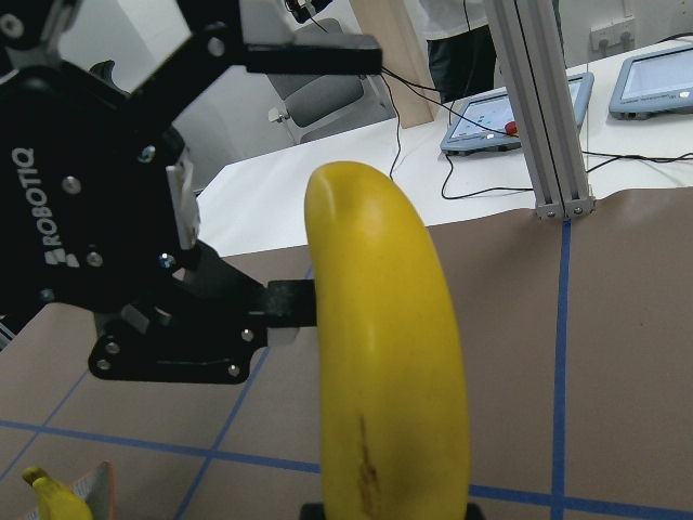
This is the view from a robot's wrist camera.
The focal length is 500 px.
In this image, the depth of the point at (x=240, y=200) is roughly 1.508m.
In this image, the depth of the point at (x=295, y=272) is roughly 0.852m.
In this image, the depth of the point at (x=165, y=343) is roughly 0.194m.
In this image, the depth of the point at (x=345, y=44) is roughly 0.143m.
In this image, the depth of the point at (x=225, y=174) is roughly 1.758m.
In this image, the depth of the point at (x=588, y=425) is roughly 0.444m.
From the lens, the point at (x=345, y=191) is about 0.171m away.
